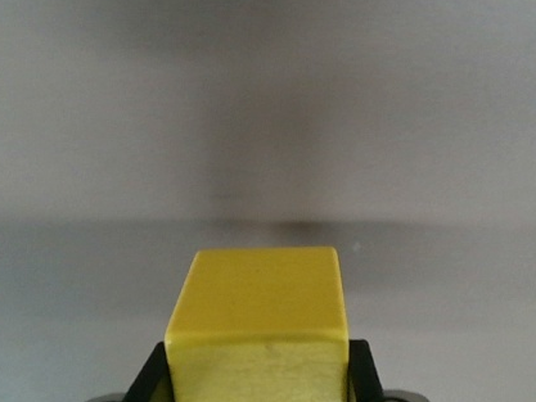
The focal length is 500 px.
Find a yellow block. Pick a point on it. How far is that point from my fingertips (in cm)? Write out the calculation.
Where the fingertips would meet: pixel (262, 364), depth ≈ 16.4 cm
Yellow block: pixel (259, 332), depth ≈ 13.0 cm
Ahead = object depth − fingertip depth = 13.0 − 16.4 = -3.4 cm
Right of the fingertips ≈ 0.1 cm
Down from the fingertips ≈ -2.1 cm
Distance = √(ahead² + right² + down²) = √((-3.4)² + 0.1² + (-2.1)²) = 4.0 cm
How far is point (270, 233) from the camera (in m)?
0.190
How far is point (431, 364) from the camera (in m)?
0.213
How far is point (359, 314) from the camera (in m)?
0.203
